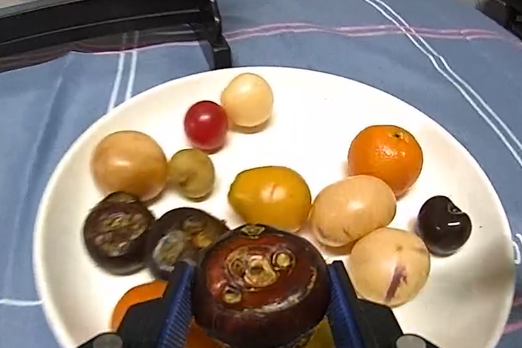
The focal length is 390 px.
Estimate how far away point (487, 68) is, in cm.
36.4
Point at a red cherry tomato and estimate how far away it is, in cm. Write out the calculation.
Position in the image: (205, 126)
Endpoints: (183, 121), (227, 130)
Apparent size = √((227 − 183)² + (130 − 121)²) = 45 px
True size ≈ 2.9 cm
Distance from the camera = focal length × true size ÷ apparent size = 390 × 2.9 ÷ 45 = 25.1 cm
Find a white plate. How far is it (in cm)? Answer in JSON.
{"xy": [462, 315], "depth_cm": 16.7}
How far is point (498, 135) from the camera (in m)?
0.285
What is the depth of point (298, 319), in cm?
10.0
